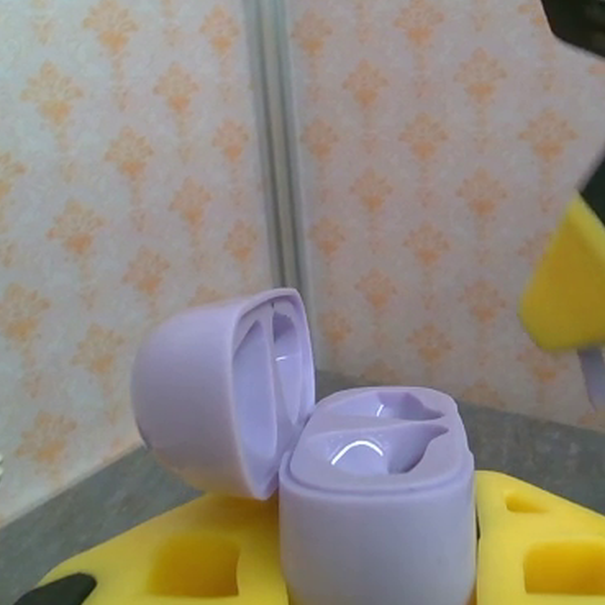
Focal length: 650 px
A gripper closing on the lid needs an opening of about 0.7 inches.
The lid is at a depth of 2.4 inches.
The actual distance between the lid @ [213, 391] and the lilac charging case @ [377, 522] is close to 0.8 inches.
